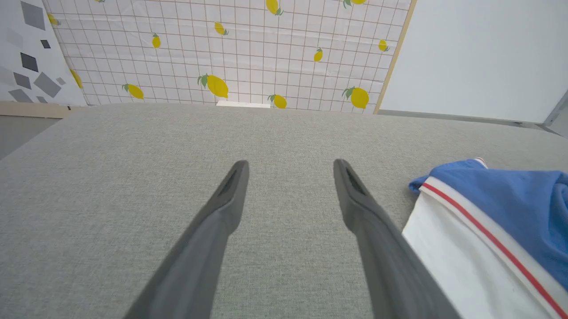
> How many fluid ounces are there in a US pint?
16 fluid ounces
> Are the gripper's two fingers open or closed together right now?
Open
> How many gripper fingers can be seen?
Two
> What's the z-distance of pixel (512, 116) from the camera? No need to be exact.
Approx. 46 inches.
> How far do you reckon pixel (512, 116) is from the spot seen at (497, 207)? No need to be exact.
Approx. 60 inches.
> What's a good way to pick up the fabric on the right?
Pinch a raised fold of the fabric and lift it slowly so it doesn't snag or drag.
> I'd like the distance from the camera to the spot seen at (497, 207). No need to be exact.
Approx. 7 inches.
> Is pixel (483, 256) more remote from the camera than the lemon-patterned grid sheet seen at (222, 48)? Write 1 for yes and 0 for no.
0
